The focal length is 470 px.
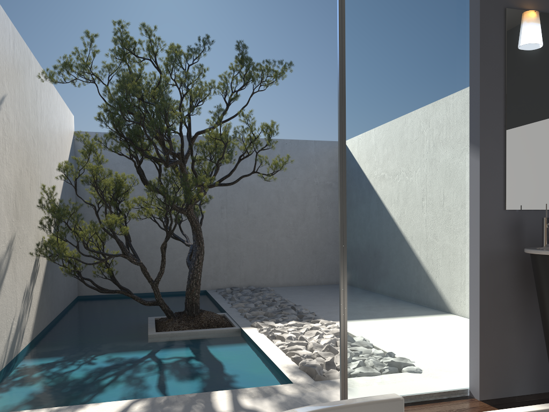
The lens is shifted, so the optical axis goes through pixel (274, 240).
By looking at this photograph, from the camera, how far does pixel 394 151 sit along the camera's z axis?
9.67 feet

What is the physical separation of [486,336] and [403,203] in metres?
1.01

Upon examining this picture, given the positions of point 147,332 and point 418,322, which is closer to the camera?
point 418,322

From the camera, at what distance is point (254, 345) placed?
15.3 feet

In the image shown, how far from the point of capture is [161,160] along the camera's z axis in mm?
4668

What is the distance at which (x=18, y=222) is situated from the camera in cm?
439

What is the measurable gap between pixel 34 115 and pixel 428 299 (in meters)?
4.44

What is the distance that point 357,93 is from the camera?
2874 mm

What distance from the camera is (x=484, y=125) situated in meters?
2.98

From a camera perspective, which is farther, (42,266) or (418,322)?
(42,266)

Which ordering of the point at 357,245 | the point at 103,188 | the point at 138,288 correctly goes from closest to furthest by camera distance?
the point at 357,245 → the point at 103,188 → the point at 138,288

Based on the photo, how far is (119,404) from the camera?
9.96ft

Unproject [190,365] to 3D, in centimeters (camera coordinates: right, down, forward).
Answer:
(-72, 107, 404)

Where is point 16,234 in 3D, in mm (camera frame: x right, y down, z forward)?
(-2346, -52, 4309)

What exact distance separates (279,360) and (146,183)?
2.43 m

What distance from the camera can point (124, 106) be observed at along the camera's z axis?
13.5 feet

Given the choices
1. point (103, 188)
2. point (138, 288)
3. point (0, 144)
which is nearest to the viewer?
point (0, 144)

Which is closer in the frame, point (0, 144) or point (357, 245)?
point (357, 245)

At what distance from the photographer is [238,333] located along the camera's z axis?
206 inches

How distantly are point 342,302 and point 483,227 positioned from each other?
1022 mm

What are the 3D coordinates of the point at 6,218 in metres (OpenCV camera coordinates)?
(-2.27, -0.18, 4.01)

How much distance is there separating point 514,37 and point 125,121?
337 cm

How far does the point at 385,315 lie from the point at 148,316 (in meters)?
4.12
